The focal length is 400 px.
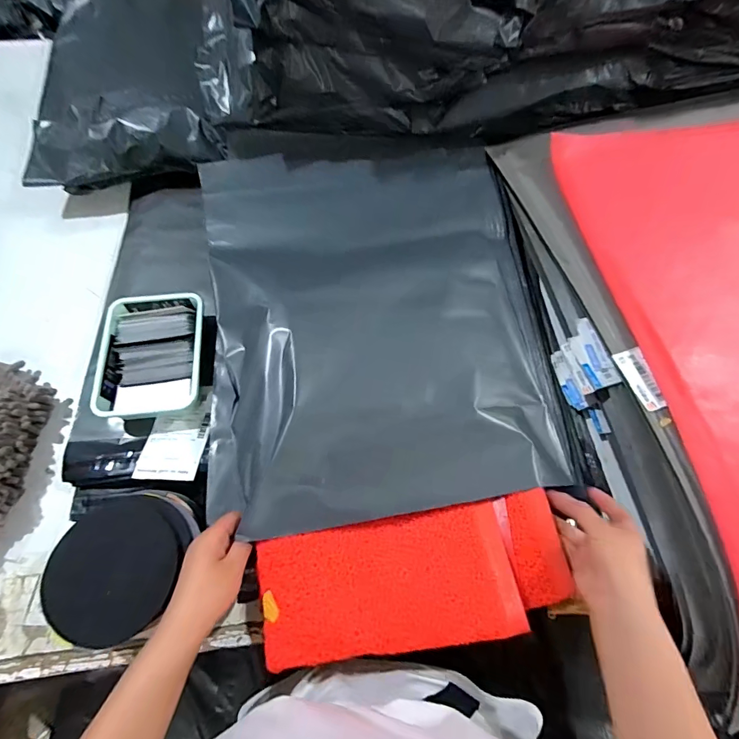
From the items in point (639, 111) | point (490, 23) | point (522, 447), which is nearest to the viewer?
point (522, 447)

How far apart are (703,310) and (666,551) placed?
292 millimetres

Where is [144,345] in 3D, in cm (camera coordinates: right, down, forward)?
(-30.0, -3.2, 53.9)

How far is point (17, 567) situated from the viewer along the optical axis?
1.540 feet

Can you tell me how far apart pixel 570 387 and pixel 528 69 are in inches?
20.12

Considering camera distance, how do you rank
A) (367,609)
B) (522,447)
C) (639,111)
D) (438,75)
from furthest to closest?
(639,111)
(438,75)
(522,447)
(367,609)

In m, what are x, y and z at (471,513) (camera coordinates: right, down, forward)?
(0.106, 0.150, 0.421)

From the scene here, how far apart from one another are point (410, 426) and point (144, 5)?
105.0 cm

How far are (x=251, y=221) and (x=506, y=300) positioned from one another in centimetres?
39.1

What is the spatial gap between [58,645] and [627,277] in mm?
794

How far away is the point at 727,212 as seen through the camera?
0.555 metres

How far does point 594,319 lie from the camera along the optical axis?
0.518m

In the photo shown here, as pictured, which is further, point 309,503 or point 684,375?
point 684,375

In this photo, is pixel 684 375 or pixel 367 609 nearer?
pixel 367 609

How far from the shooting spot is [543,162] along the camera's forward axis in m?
0.611

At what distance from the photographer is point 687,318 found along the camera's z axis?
48.9cm

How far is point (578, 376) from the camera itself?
538 millimetres

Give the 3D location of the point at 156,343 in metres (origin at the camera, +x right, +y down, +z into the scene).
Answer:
(-0.283, -0.035, 0.536)

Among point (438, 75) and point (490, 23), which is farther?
point (438, 75)

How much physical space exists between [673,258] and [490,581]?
47.3 cm

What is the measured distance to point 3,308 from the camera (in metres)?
0.685

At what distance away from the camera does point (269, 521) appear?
1.315ft

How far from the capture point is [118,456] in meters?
0.499
